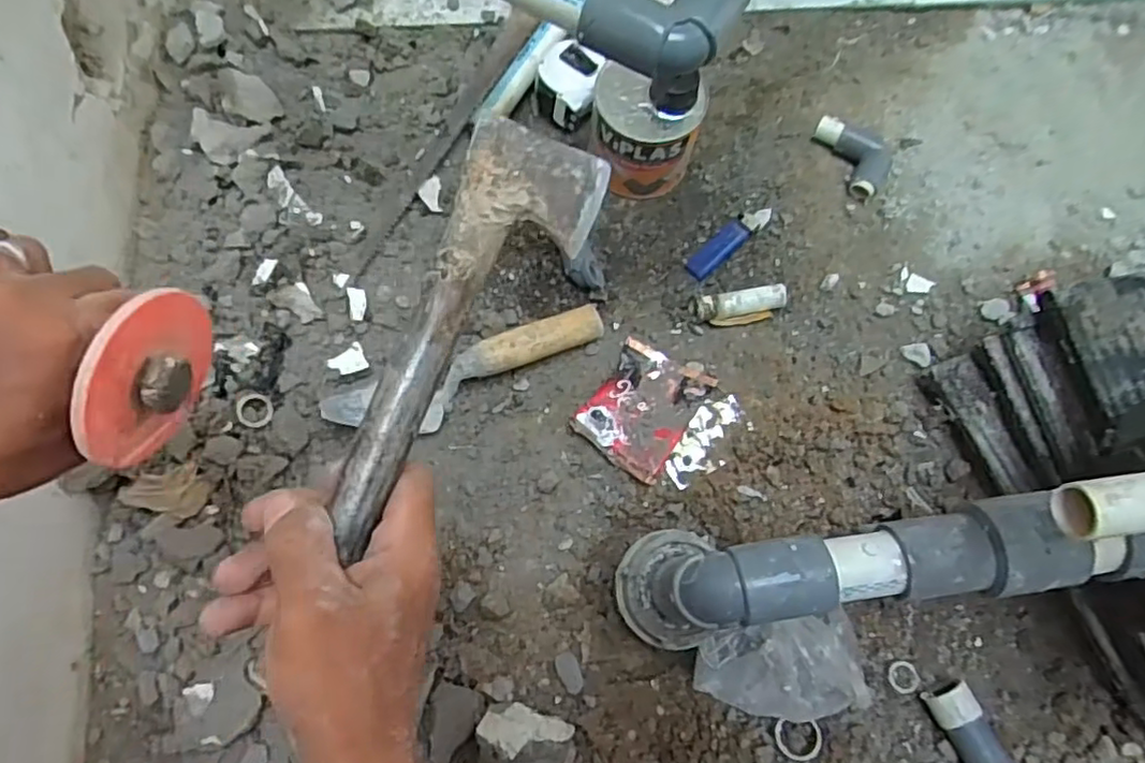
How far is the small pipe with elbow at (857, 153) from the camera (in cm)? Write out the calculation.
Edge pixels: (812, 135), (887, 178)
Real span ≈ 8.7 cm
Span in pixels = sqrt((887 - 812)^2 + (178 - 135)^2) = 86 px
Focal length ≈ 680 px
Depth = focal length * real span / span in pixels = 680 * 8.7 / 86 = 68.8 cm
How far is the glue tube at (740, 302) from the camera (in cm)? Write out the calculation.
Edge pixels: (694, 310), (787, 295)
Real span ≈ 8.7 cm
Span in pixels = sqrt((787 - 694)^2 + (310 - 295)^2) = 94 px
Depth = focal length * real span / span in pixels = 680 * 8.7 / 94 = 62.9 cm
